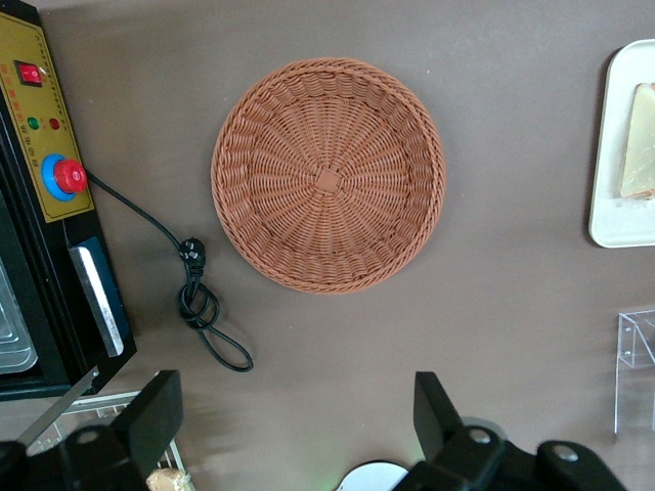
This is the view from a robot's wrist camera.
Input: Checking: how far is point (418, 337) from my camera right now? No need to be exact.
Output: around 61 cm
Input: I need the actual distance from the cream tray seen at (613, 220) to the round reddish-brown basket seen at (329, 175), not the on-screen one. No need to be exact.
Output: around 40 cm
Input: depth from camera for the cream tray seen at (613, 220)
No need to be exact.
Output: around 55 cm
Input: What's the range from the camera to the round reddish-brown basket seen at (329, 175)? No need to be exact.
Output: around 53 cm
